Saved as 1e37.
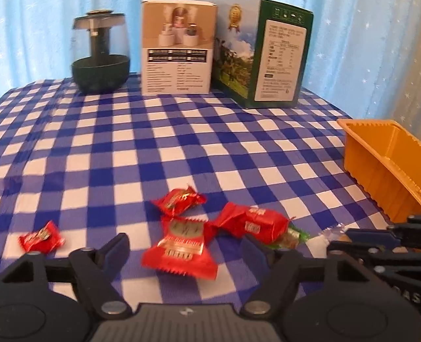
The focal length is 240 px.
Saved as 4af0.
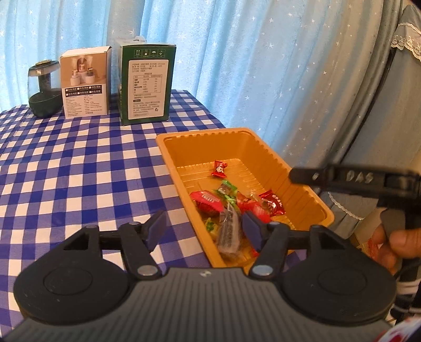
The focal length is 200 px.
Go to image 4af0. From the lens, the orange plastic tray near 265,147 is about 15.1 inches away.
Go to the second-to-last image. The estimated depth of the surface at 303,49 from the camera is 15.6 inches.
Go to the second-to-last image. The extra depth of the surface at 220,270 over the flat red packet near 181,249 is 1.1 inches.
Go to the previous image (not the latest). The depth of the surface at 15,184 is 8.4 inches.
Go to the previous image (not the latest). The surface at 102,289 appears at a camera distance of 2.5 inches.
